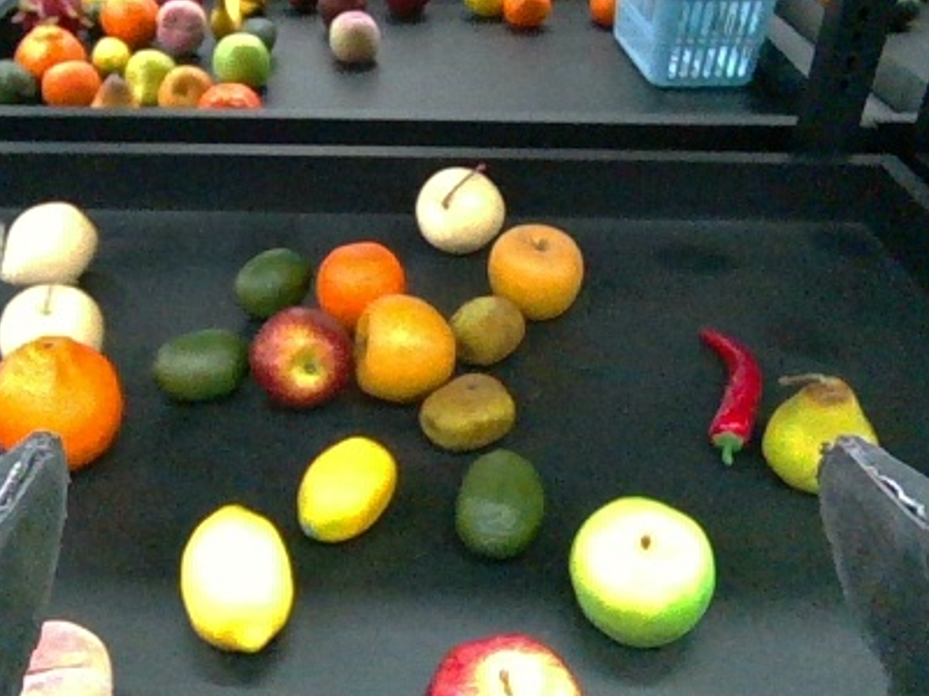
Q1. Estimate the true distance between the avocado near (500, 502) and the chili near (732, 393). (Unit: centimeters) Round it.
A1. I'd say 25 cm.

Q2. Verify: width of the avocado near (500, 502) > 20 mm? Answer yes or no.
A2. yes

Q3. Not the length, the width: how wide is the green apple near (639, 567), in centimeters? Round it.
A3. 8 cm, roughly.

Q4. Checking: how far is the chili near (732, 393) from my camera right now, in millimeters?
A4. The depth is 728 mm.

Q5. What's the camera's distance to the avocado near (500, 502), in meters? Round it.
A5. Its depth is about 0.60 m.

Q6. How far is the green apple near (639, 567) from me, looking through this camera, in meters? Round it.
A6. 0.54 m from the camera.

